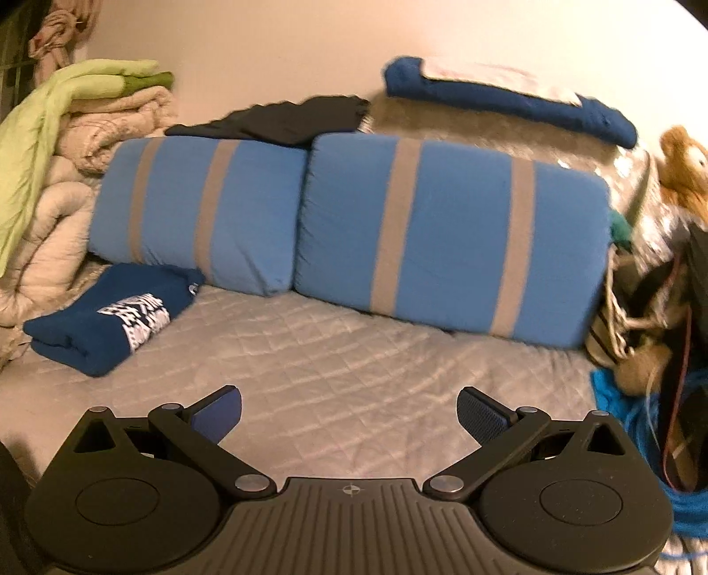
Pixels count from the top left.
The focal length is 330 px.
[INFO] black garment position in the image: (283, 120)
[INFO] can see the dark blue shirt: Y.
